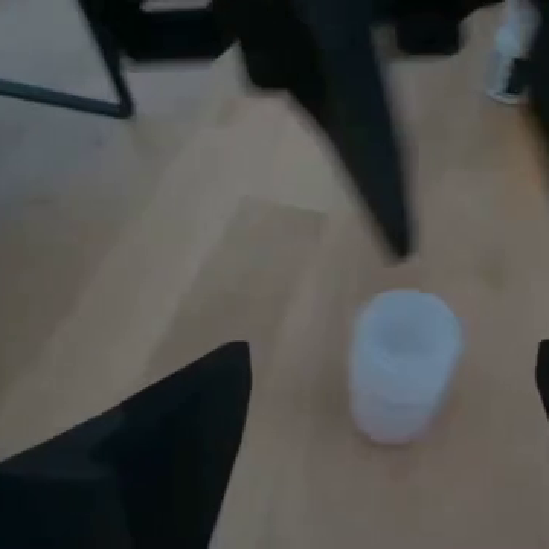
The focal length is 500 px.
**The bottle at 403,366 sideways from the fingers: how far?**
right 6 millimeters

**Teleop check: in the wrist view, should I jog up or down to line up with the bottle at 403,366, and how far?
a: down 20 millimeters
b: up 20 millimeters**
a

